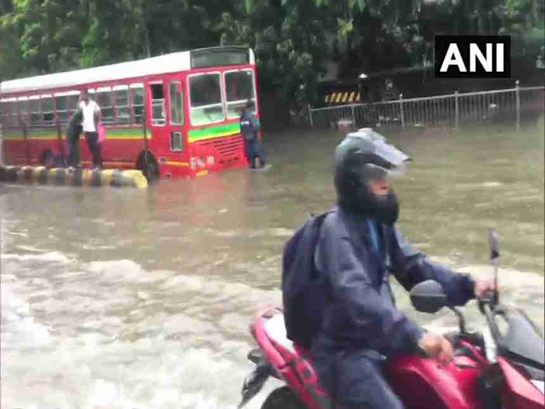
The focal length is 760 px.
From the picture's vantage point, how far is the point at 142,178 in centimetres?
1180

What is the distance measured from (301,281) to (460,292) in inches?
18.5

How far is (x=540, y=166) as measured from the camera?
4.78ft

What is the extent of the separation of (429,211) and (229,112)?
7.13 metres

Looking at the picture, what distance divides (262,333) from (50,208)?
8.41 meters

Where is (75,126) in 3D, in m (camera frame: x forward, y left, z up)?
(12.78, 3.31, 1.31)

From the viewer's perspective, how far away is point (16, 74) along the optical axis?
43.1ft

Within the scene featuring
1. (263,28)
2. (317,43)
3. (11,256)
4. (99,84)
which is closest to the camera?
(317,43)

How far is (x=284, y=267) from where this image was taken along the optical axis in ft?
7.32

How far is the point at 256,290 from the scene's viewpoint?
218 inches

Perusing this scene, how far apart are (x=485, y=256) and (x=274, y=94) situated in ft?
22.8

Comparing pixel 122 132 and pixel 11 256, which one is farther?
pixel 122 132

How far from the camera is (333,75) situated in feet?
17.6

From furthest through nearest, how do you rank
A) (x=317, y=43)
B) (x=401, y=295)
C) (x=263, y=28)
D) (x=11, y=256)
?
(x=263, y=28), (x=11, y=256), (x=317, y=43), (x=401, y=295)

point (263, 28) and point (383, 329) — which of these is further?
point (263, 28)

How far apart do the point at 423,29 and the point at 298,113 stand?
315 centimetres

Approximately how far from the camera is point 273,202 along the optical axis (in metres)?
8.42

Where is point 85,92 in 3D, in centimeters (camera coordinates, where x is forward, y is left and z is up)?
(1288, 316, 190)

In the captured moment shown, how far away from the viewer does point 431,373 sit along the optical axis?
207cm

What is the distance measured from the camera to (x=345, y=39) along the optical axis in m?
4.89

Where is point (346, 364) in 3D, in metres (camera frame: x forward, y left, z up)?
(2.15, -0.21, -0.45)

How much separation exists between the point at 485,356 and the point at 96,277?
15.7 feet

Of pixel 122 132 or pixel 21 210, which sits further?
pixel 122 132
